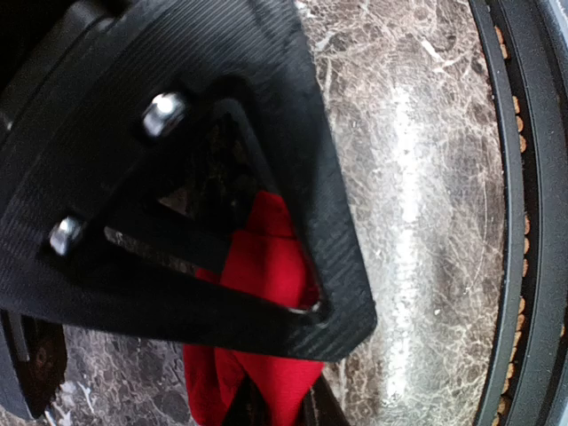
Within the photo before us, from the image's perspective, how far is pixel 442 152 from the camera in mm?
97

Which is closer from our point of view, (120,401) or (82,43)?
(82,43)

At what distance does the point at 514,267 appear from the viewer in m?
0.091

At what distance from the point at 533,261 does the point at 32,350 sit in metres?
0.176

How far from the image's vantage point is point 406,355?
9.6 centimetres

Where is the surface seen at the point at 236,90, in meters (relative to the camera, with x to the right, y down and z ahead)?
(-0.005, -0.017, 0.039)

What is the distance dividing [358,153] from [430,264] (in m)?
0.046

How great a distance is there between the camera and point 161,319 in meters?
0.049

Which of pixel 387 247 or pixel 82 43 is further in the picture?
pixel 387 247

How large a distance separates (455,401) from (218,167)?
0.131 meters

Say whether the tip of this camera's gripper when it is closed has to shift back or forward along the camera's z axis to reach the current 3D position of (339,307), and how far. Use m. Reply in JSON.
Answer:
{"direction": "back", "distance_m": 0.034}

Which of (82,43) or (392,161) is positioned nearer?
(82,43)

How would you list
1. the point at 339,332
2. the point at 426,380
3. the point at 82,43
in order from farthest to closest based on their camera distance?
1. the point at 426,380
2. the point at 339,332
3. the point at 82,43

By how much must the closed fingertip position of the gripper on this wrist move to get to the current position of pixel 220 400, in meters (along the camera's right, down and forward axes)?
(-0.022, 0.015, 0.004)

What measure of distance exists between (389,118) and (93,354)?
15.8 cm

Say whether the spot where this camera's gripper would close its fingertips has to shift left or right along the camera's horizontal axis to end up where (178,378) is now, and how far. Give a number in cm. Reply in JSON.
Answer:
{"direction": "left", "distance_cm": 4.1}

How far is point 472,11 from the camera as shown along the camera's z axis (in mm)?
97

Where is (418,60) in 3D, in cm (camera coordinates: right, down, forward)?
(5.5, -6.0, 9.9)

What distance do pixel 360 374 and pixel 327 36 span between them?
0.421 ft

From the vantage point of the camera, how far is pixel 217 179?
10.7 cm

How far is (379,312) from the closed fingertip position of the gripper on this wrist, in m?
0.039

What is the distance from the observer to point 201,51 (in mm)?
33

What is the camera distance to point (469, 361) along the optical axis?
0.302 feet

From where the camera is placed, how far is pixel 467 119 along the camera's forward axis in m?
0.096

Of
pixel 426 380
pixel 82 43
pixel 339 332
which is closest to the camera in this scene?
pixel 82 43

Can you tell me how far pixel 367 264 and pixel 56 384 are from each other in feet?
0.382

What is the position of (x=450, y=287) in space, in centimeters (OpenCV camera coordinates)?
(6.2, 2.6, 9.5)
